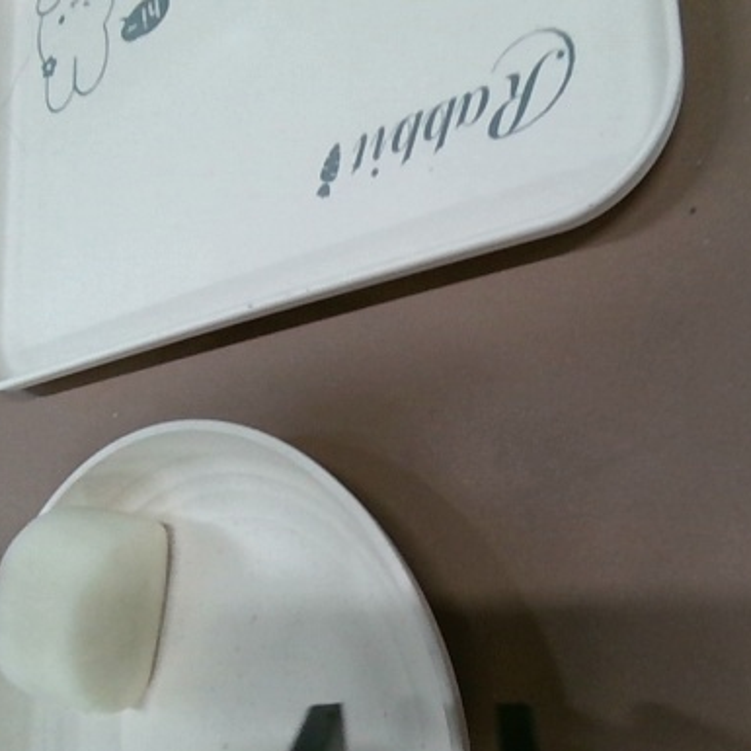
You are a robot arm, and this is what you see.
- plate (x, y): (209, 662)
- bun position in the image: (75, 603)
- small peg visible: no
